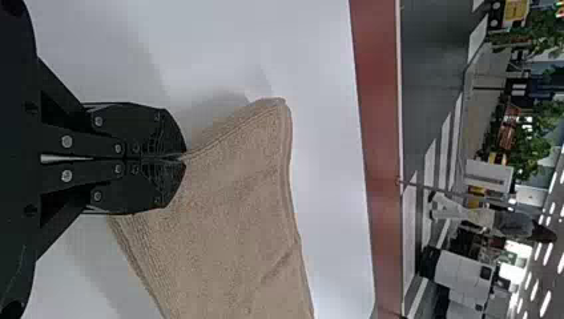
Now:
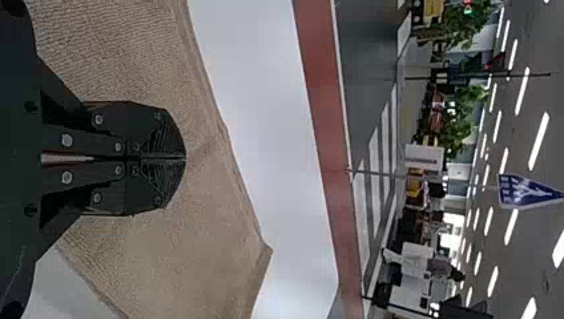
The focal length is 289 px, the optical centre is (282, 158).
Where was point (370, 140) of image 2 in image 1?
[426, 151]
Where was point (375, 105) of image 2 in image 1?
[436, 115]
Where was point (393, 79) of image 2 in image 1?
[459, 87]
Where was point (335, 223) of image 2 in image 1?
[379, 236]
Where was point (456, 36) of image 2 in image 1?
[543, 43]
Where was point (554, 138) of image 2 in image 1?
out of view
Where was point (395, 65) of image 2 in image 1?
[463, 73]
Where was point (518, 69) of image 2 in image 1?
out of view
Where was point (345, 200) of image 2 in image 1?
[392, 212]
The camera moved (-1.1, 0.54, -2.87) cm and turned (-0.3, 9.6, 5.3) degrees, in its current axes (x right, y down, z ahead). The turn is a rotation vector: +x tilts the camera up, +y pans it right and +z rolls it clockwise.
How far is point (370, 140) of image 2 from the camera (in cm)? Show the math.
Same point in image 1: (426, 151)
Lens distortion: small
Corrected for the turn = (426, 151) rotated by (0.3, -9.6, -5.3) degrees = (369, 140)
Parallax in x = 369 - 370 = -1 px, too small to triangulate
Depth by eye ≈ 465.1 cm
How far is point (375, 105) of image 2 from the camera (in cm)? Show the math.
Same point in image 1: (436, 115)
Lens distortion: small
Corrected for the turn = (436, 115) rotated by (0.3, -9.6, -5.3) degrees = (374, 106)
Parallax in x = 374 - 375 = -1 px, too small to triangulate
Depth by eye ≈ 474.6 cm
